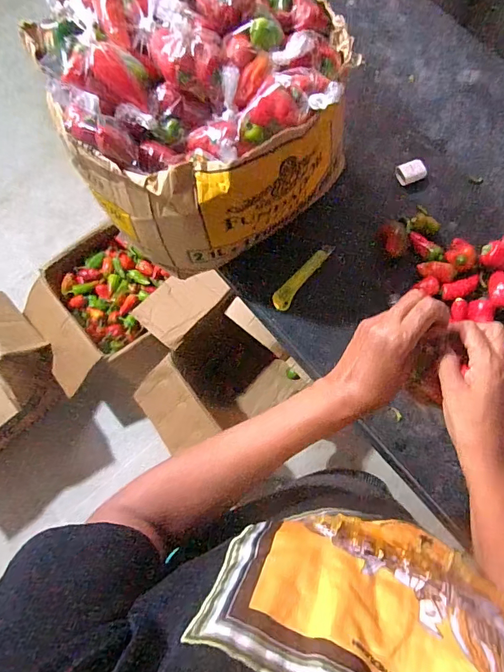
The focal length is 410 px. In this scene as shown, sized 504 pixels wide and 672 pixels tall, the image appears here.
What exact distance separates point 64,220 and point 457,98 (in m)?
1.41

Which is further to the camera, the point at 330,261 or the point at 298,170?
the point at 330,261

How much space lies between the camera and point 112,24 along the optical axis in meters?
0.55

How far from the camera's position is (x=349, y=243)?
72.1 cm

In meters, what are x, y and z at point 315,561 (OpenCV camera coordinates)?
(0.037, 0.129, 0.232)

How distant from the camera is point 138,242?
2.195 feet

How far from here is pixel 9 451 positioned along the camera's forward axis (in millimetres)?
1367

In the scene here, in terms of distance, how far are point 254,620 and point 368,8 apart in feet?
3.59

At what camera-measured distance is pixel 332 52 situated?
0.54m

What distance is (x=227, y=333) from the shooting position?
1.23m

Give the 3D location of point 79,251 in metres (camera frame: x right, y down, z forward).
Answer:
(-0.526, -0.263, 1.342)

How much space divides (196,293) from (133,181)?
2.316 feet

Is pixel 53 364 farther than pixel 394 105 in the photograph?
Yes

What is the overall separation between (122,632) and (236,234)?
1.628 ft

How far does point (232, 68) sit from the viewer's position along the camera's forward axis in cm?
48.7

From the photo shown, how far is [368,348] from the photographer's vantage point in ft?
1.19

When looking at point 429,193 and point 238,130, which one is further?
point 429,193

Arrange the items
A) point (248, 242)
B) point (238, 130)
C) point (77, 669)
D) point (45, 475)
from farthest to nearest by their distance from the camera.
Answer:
1. point (45, 475)
2. point (248, 242)
3. point (238, 130)
4. point (77, 669)

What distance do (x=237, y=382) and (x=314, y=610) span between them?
1.09m

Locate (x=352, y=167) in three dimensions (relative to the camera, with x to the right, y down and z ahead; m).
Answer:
(0.192, -0.318, 0.760)

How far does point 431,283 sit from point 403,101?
406 mm

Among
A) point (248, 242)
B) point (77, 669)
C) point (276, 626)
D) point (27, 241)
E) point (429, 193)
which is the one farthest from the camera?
point (27, 241)

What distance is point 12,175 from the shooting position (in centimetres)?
168.4
